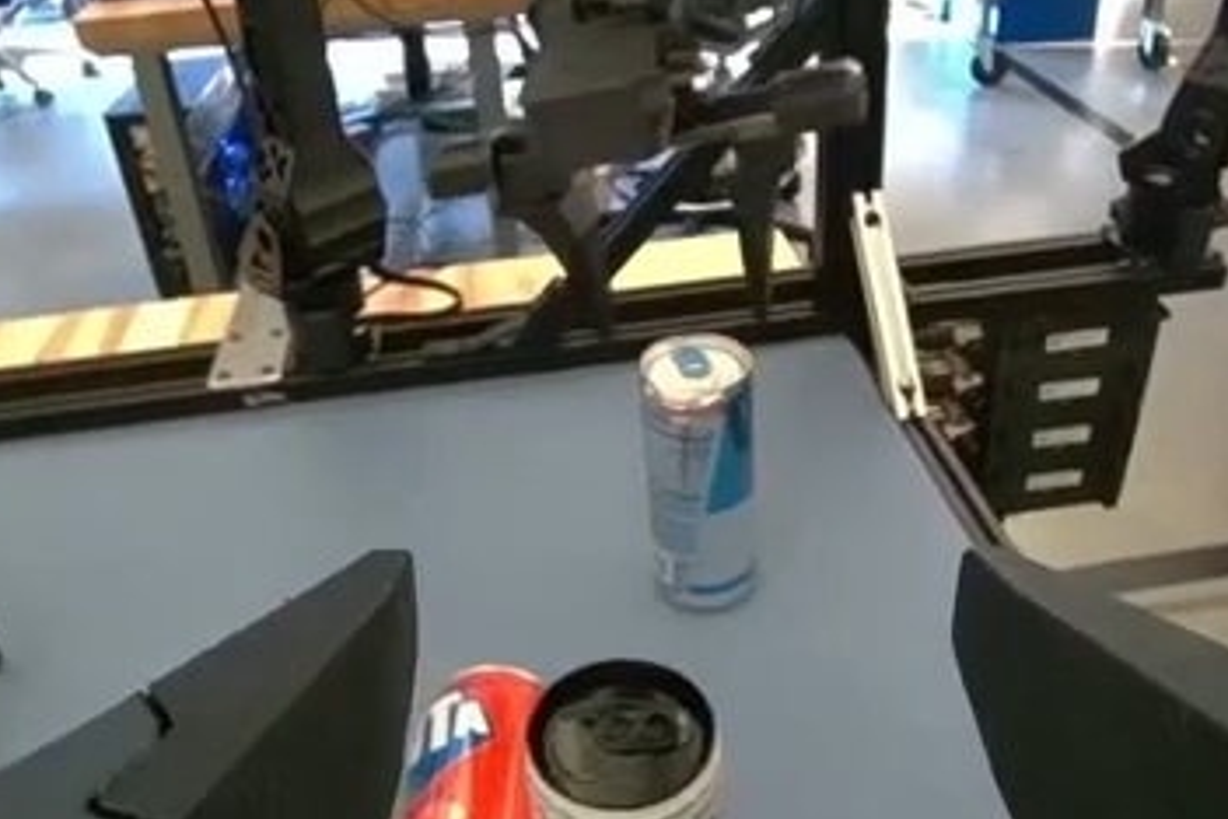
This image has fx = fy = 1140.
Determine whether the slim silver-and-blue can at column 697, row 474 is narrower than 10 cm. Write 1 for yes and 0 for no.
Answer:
1
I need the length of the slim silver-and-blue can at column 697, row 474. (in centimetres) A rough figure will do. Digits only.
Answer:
14
